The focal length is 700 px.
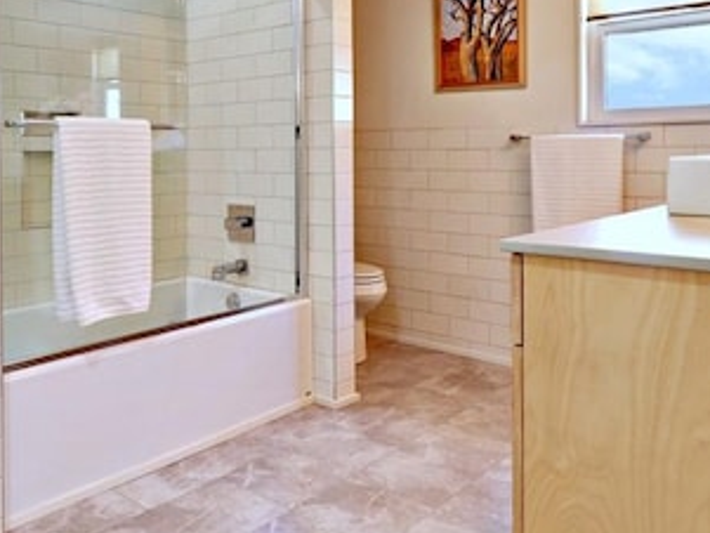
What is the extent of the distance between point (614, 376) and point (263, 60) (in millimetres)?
2243

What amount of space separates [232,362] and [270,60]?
4.25ft

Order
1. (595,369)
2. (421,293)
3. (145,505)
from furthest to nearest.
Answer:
(421,293)
(145,505)
(595,369)

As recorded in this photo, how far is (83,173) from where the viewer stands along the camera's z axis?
2.08 metres

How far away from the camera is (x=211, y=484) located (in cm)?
222

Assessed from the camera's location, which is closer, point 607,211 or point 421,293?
point 607,211

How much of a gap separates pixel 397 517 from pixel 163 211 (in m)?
1.56

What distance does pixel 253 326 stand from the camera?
2.69m

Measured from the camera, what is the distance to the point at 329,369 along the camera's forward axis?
9.73ft

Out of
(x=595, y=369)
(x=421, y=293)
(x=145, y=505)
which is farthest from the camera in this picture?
(x=421, y=293)

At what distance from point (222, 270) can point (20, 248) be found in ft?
3.34

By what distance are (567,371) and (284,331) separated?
1.77 metres

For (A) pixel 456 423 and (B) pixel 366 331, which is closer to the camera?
(A) pixel 456 423

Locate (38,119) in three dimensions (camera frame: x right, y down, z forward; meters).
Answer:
(-1.19, -0.55, 2.44)

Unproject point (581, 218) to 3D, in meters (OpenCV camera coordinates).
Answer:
(0.94, -0.22, 3.28)

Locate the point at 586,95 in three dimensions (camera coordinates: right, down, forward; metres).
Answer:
(1.02, -0.79, 3.40)

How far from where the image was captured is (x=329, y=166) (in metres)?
2.88

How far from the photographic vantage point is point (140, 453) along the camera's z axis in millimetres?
2245

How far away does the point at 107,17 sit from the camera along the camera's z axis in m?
2.79

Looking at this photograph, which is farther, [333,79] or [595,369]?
[333,79]

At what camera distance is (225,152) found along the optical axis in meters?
3.12

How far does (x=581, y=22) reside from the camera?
3.35 m

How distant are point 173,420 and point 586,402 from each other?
5.09ft
